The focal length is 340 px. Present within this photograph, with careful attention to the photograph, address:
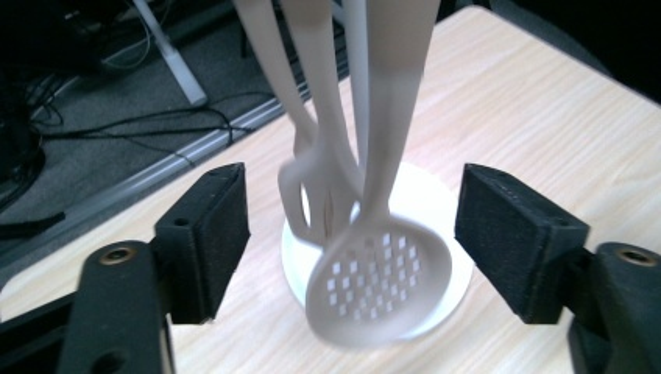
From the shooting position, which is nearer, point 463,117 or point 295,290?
point 295,290

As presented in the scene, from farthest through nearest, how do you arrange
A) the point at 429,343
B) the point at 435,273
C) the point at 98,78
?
1. the point at 98,78
2. the point at 429,343
3. the point at 435,273

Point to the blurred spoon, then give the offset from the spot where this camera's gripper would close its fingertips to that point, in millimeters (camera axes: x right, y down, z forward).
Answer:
(382, 284), offset (22, 58, 97)

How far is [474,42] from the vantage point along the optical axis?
0.53m

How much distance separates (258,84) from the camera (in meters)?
1.43

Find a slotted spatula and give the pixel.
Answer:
(311, 183)

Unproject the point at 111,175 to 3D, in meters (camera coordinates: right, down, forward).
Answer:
(-0.831, -0.046, 1.277)

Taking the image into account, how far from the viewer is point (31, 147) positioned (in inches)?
51.71

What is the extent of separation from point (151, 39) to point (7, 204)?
3.091ft

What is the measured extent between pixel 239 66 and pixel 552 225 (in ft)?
5.24

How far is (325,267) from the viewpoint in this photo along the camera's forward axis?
0.19m

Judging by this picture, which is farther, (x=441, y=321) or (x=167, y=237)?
(x=441, y=321)

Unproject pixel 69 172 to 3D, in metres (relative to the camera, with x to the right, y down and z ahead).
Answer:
(-1.011, -0.059, 1.301)

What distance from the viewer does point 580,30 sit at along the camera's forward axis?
3.864 ft

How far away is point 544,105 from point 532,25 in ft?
3.81

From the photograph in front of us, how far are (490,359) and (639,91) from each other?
1.29 m

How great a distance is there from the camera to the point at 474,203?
99 mm

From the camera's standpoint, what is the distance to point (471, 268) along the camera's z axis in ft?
1.14

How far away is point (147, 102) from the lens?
144.7 cm
